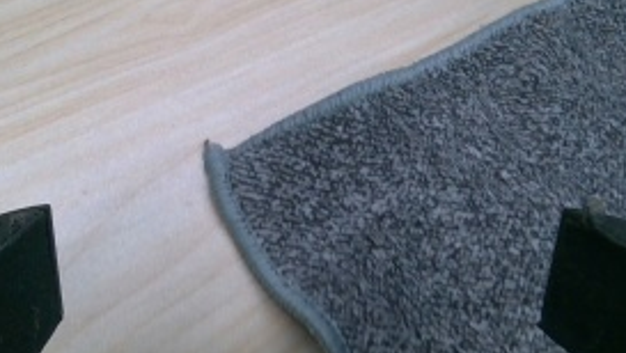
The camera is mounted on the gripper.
Tell me how far it is between the spot at pixel column 418, row 191 and the towel at pixel column 480, row 207. Reply in plain English.
Answer: Measured point to point, the spot at pixel column 418, row 191 and the towel at pixel column 480, row 207 are 2.0 centimeters apart.
The towel at pixel column 480, row 207 is how far from the camera? Reply in plain English.
Answer: Relative to the camera, the towel at pixel column 480, row 207 sits at a depth of 16.2 centimeters.
Which is the more faraway one, the spot at pixel column 418, row 191 or the spot at pixel column 237, row 349? Reply in plain English.
Answer: Given the spot at pixel column 418, row 191 and the spot at pixel column 237, row 349, the farther one from the lens is the spot at pixel column 418, row 191.
Camera-to-spot at pixel column 173, row 269 range? Reply in plain English.
Answer: The camera sees the spot at pixel column 173, row 269 at a depth of 13.2 centimeters.
Which would the camera see as farther away: the spot at pixel column 510, row 5 or the spot at pixel column 60, row 49? Reply in plain English.
Answer: Out of the spot at pixel column 510, row 5 and the spot at pixel column 60, row 49, the one further from the camera is the spot at pixel column 510, row 5.
Length of the straight line joining the spot at pixel column 173, row 269 and the spot at pixel column 510, row 5? Reply in plain English.
Answer: Straight-line distance, the spot at pixel column 173, row 269 to the spot at pixel column 510, row 5: 16.7 centimeters.
